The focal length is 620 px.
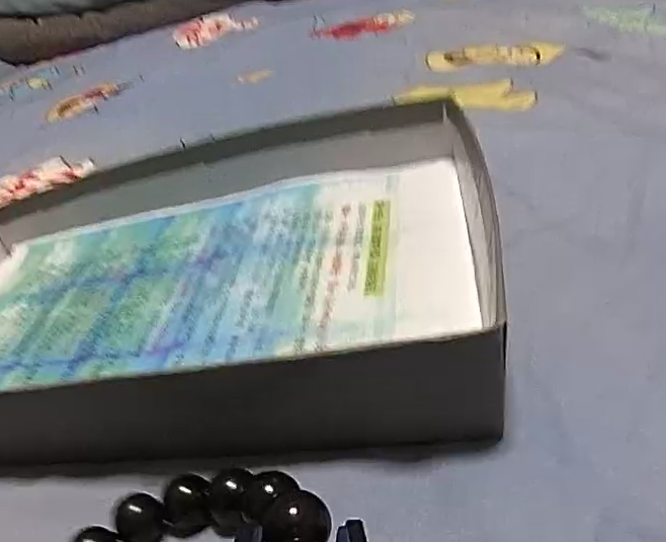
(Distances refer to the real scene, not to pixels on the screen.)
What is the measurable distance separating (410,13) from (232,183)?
1.822 feet

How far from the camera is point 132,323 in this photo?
0.251m

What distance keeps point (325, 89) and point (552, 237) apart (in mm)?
310

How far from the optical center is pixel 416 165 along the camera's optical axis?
311mm

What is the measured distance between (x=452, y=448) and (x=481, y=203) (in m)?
0.095

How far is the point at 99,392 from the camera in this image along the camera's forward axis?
0.159 metres

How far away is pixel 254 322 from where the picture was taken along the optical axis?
229mm

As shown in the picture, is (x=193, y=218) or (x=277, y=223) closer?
(x=277, y=223)

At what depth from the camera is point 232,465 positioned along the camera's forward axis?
0.164 meters

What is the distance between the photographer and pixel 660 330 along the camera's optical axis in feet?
0.595

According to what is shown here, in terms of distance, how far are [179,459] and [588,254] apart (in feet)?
0.542

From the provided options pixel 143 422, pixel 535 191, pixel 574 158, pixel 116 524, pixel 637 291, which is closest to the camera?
pixel 116 524

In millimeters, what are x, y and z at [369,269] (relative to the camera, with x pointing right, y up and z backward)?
(14, 1, -240)

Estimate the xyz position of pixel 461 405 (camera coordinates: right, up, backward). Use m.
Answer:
(0.032, -0.033, -0.149)

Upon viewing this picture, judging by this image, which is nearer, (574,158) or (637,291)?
(637,291)

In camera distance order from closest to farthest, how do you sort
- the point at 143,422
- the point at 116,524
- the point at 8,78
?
the point at 116,524
the point at 143,422
the point at 8,78

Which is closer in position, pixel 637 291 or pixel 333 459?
pixel 333 459

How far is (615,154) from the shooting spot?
302mm

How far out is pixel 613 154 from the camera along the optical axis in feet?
0.991

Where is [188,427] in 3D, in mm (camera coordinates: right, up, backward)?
(-39, -42, -163)

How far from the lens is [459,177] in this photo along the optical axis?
287 mm

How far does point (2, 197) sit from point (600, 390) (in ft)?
1.525

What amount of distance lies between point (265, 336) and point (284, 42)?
2.000 ft
